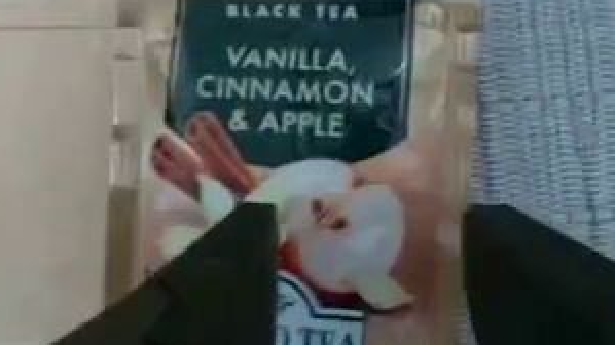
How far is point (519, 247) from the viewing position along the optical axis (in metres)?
0.085

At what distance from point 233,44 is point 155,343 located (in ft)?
0.195

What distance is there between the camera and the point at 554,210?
0.373 ft

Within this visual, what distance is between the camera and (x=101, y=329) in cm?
6.4

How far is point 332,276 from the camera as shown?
10.7 centimetres

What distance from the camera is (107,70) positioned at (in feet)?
0.408

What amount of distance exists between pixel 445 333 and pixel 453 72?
41mm

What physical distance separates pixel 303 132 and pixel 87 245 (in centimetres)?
5.0

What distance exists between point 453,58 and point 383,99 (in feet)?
0.043

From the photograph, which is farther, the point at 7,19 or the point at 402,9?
the point at 7,19

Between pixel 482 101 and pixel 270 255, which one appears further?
pixel 482 101

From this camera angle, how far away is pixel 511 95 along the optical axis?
0.113 metres

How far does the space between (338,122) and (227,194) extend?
21 millimetres

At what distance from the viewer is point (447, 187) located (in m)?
0.106

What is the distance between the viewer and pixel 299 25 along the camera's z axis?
0.349 ft

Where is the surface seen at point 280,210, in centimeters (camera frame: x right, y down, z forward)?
(-0.4, 0.6, 10.7)

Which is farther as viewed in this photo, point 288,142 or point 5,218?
point 5,218

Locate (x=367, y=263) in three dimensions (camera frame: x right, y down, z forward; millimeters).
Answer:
(9, 14, 107)

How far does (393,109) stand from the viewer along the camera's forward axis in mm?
105

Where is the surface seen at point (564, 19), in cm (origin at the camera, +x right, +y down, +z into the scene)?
(4.4, -2.6, 11.1)
